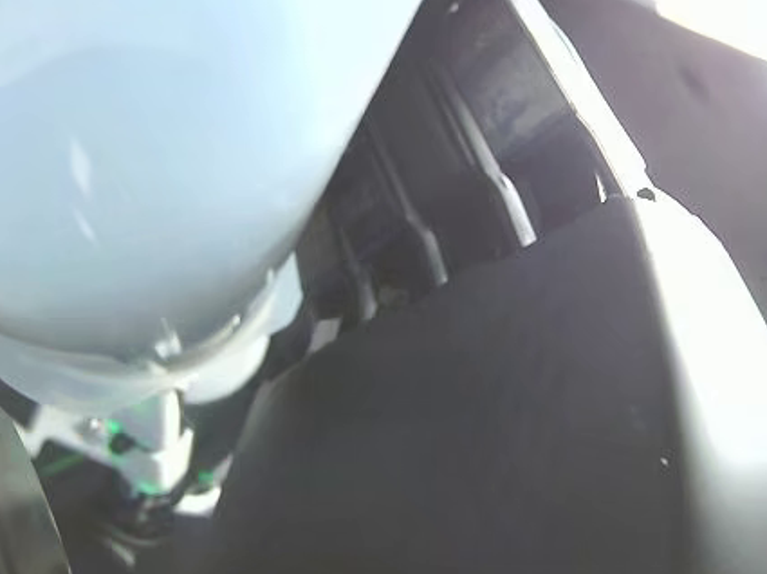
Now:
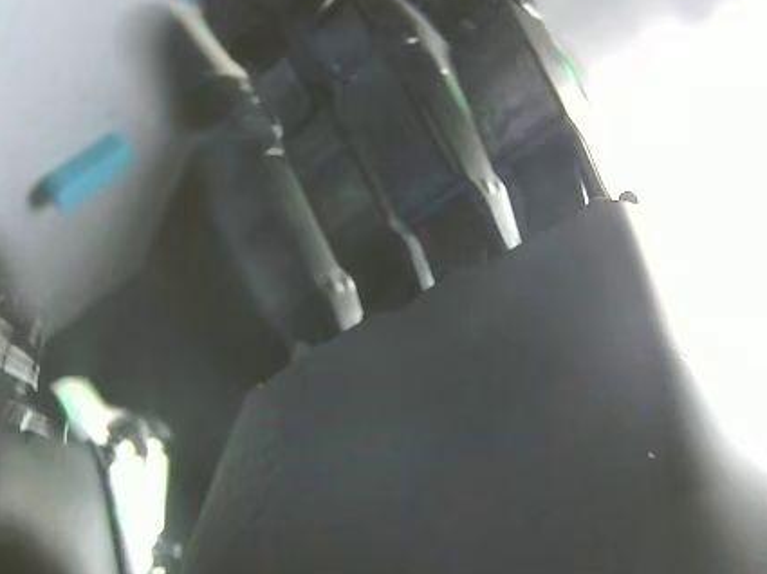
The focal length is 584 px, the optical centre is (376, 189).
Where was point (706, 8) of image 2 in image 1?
out of view
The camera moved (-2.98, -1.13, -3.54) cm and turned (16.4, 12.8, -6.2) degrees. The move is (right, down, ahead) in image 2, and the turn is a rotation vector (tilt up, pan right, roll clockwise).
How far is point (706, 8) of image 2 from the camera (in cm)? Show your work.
Same point in image 1: out of view, so can't triangulate
Estimated depth ≈ 40.2 cm
